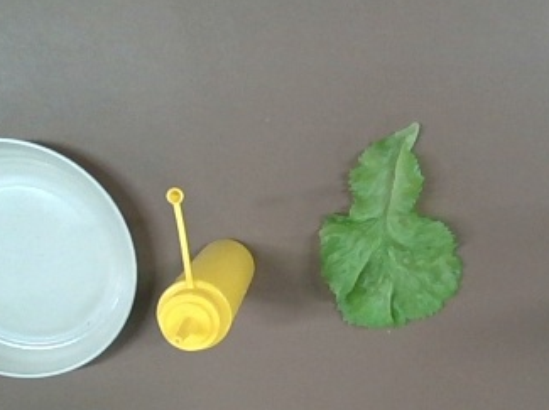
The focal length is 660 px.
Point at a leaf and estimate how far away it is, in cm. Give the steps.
Pixel: (391, 260)
Edge pixels: (358, 161), (410, 321)
Size in the image = √((410 - 358)² + (321 - 161)²) = 168 px
Actual size ≈ 14.2 cm
Depth = focal length × actual size / size in the image = 660 × 14.2 / 168 = 55.8 cm
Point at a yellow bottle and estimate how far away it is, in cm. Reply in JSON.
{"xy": [198, 306], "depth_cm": 40.4}
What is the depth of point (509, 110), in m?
0.524
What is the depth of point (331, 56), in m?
0.511
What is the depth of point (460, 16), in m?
0.505
